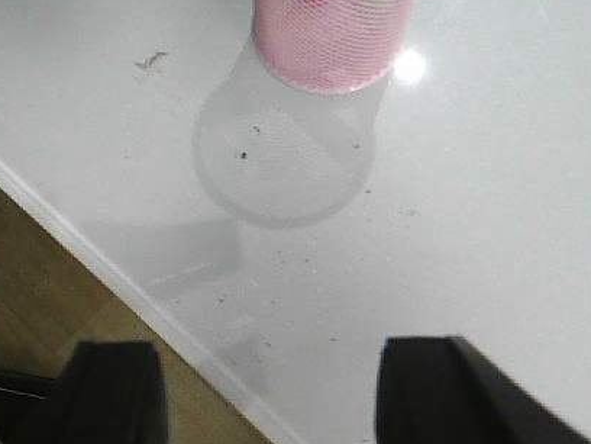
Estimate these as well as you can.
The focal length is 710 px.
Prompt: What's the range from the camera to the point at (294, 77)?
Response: Its depth is about 14.4 in.

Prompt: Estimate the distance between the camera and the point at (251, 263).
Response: It's 13.4 in away.

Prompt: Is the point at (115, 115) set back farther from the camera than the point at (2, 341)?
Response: No

